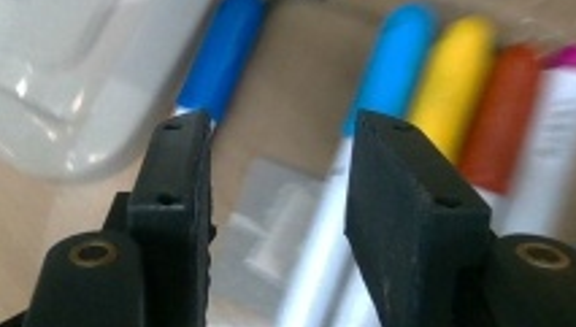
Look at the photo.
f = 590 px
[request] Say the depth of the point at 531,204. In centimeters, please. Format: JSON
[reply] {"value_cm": 18.5}
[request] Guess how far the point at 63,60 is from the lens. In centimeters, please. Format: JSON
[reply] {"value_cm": 21.5}
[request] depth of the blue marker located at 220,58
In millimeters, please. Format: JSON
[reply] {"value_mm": 199}
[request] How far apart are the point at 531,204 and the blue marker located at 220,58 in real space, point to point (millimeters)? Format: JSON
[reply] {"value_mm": 108}
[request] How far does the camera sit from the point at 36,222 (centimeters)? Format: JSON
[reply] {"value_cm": 21.9}
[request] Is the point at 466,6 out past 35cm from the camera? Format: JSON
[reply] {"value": false}
